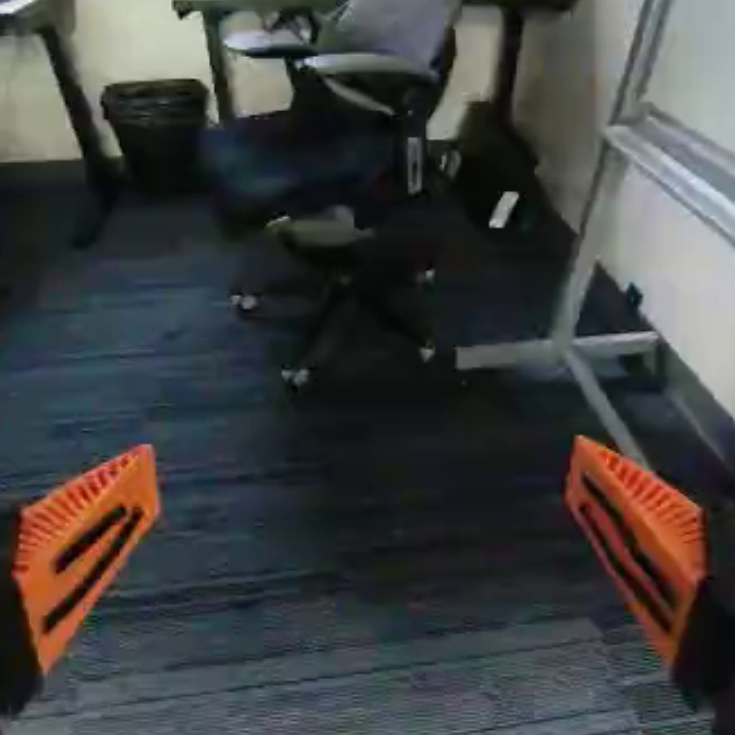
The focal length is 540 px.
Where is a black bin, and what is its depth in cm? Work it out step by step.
Location: (158, 136)
Edge pixels: (153, 82), (153, 195)
Apparent size = 195 - 82 = 113 px
Physical size: about 42.8 cm
Distance from the camera = focal length * physical size / apparent size = 540 * 42.8 / 113 = 204.5 cm
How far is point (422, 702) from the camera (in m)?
0.860
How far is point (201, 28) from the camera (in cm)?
205.4
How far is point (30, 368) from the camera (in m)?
1.449
